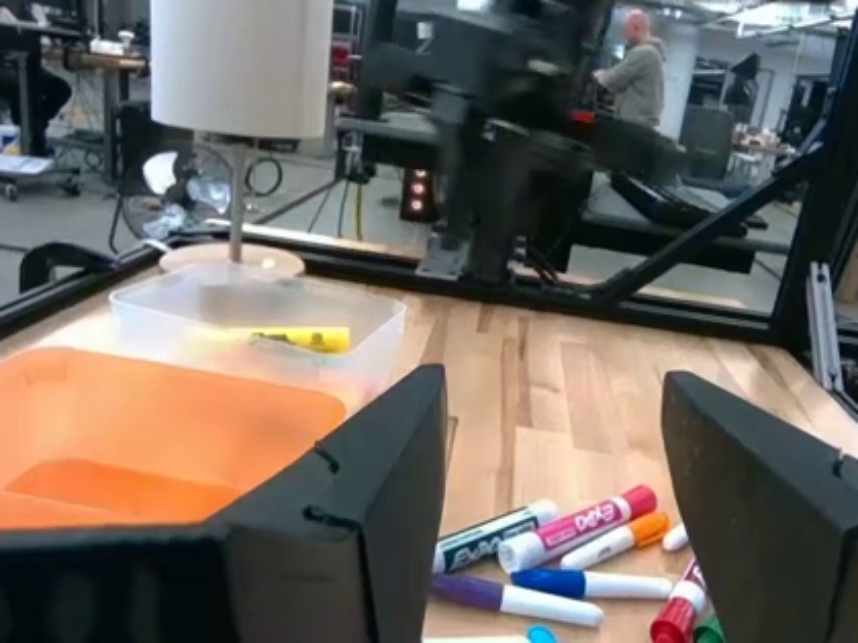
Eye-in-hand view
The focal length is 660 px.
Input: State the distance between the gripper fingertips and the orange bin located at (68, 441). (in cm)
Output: I'd put it at 39.3 cm.
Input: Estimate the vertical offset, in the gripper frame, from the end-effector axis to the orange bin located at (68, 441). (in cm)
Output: You'd move 16.6 cm down.
